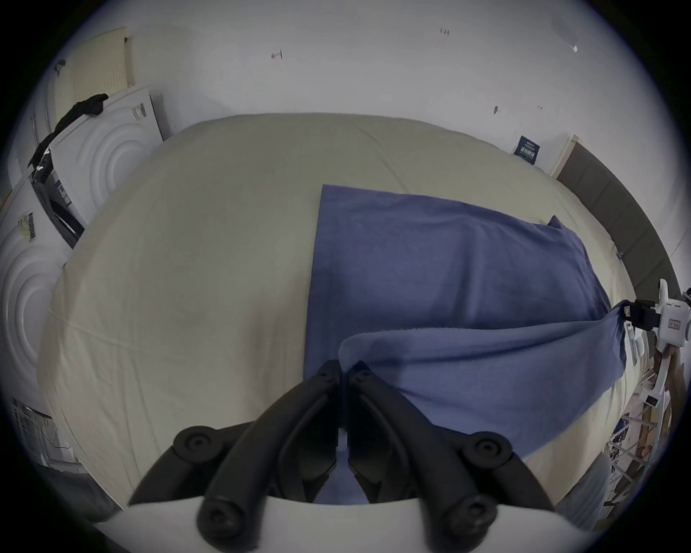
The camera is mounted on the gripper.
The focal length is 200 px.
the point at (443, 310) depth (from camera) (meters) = 0.180
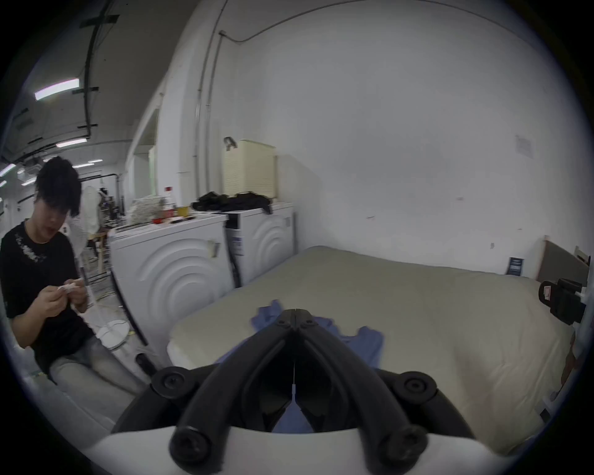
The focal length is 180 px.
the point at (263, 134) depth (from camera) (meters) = 1.467
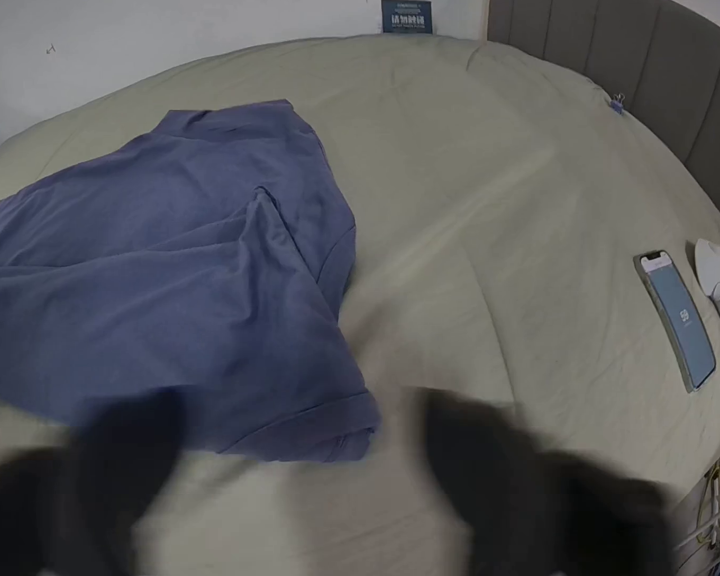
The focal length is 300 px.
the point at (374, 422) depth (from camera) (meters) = 0.166
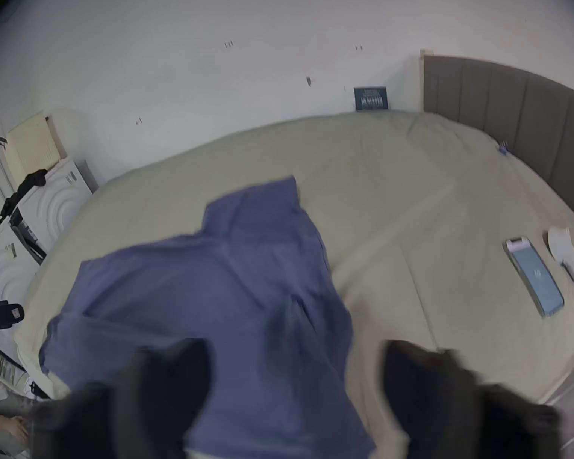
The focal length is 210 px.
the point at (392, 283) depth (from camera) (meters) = 0.241
